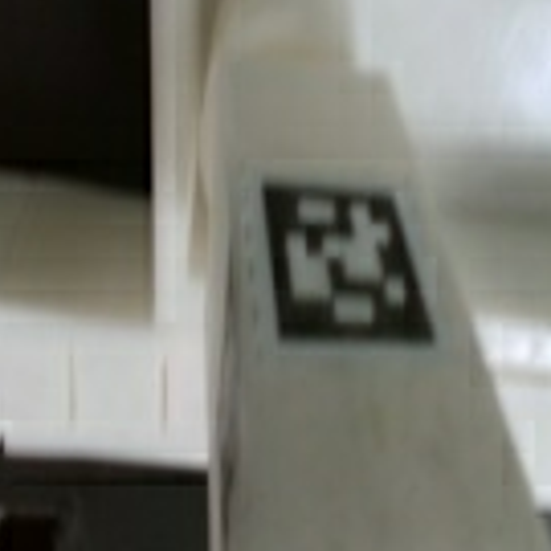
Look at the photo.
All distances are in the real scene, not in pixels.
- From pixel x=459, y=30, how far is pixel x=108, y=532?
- 13.4cm.
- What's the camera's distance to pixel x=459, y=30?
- 14.7cm.
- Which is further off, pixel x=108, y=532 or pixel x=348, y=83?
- Pixel x=108, y=532.
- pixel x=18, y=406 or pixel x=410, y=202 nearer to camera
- Pixel x=410, y=202.
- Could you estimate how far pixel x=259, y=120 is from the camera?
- 10.2cm.
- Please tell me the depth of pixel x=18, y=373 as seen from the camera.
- 14.7cm.
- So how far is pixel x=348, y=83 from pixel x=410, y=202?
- 2.2cm.
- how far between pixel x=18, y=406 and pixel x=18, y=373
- 0.5cm.
